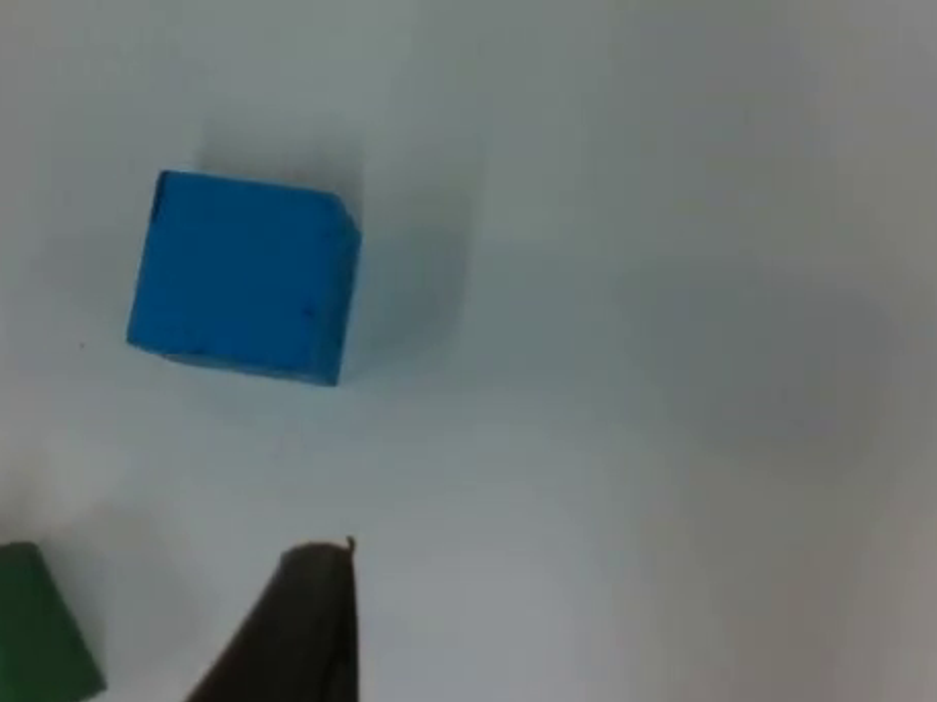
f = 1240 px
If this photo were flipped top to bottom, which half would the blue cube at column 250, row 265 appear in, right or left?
left
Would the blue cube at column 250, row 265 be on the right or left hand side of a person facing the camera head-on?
right
